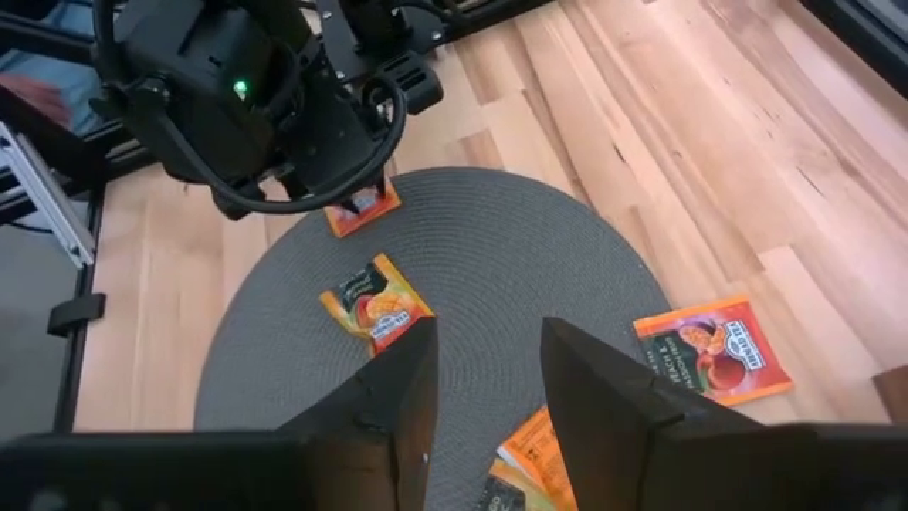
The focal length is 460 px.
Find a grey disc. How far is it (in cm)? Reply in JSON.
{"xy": [505, 254], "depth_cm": 36.3}
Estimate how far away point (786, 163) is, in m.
0.34
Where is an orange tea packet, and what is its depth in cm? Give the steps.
Pixel: (376, 305)
Endpoints: (345, 327), (406, 282)
Apparent size = √((406 − 345)² + (327 − 282)²) = 76 px
Actual size ≈ 5.8 cm
Distance from the camera = focal length × actual size / apparent size = 460 × 5.8 / 76 = 35.1 cm
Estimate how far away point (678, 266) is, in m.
0.33
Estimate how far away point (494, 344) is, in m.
0.34
